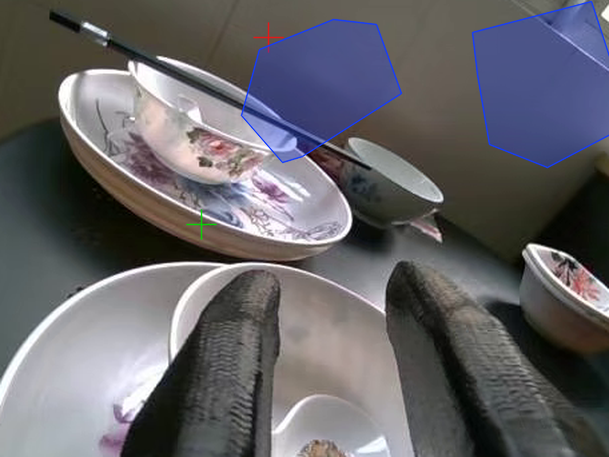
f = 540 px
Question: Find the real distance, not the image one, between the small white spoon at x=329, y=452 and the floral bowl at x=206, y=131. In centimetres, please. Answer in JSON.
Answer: {"answer_cm": 20.9}

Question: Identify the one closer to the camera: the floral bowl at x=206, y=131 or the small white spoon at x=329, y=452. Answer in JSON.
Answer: {"answer": "small white spoon"}

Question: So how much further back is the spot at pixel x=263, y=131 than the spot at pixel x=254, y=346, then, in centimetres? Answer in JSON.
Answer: {"answer_cm": 35.5}

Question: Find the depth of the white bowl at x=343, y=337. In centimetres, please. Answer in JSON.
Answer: {"answer_cm": 24.9}

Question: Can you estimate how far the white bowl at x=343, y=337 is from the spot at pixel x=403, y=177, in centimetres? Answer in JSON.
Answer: {"answer_cm": 34.1}

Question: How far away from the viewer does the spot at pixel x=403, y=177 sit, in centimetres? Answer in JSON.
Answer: {"answer_cm": 56.3}

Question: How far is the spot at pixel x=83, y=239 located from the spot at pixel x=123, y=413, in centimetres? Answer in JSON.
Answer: {"answer_cm": 11.7}

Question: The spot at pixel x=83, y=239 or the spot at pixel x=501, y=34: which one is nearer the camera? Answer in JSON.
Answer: {"answer": "spot at pixel x=83, y=239"}

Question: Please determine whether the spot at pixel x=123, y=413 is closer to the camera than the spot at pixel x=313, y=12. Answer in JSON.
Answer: {"answer": true}

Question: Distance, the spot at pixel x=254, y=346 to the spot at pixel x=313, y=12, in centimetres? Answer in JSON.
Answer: {"answer_cm": 57.2}

